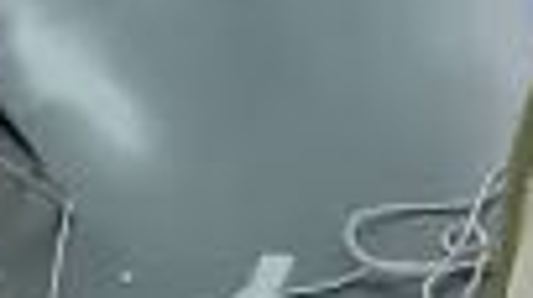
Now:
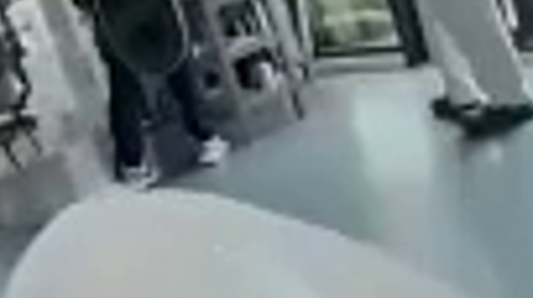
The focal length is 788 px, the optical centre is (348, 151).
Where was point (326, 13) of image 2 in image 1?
out of view
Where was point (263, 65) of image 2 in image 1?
out of view
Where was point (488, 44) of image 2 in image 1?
out of view
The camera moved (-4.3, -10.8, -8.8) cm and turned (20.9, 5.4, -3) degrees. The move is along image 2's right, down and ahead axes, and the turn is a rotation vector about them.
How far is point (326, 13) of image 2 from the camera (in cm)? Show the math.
Same point in image 1: out of view, so can't triangulate
Depth by eye ≈ 458.0 cm
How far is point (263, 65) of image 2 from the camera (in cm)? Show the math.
Same point in image 1: out of view, so can't triangulate
Depth by eye ≈ 390.3 cm
